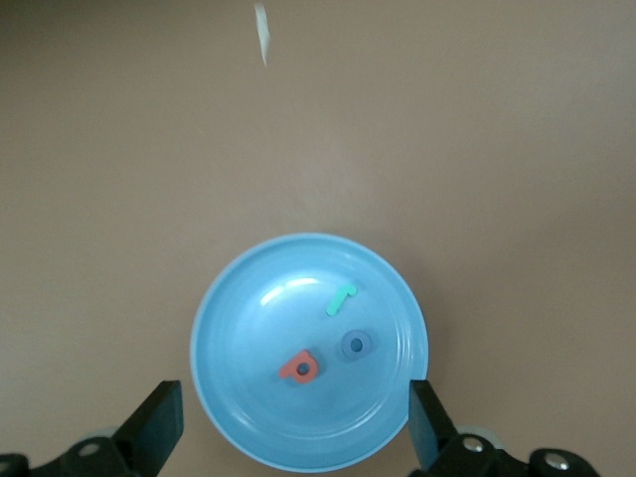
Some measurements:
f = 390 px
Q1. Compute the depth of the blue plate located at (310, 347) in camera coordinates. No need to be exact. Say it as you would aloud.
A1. three hundred thirty-five millimetres

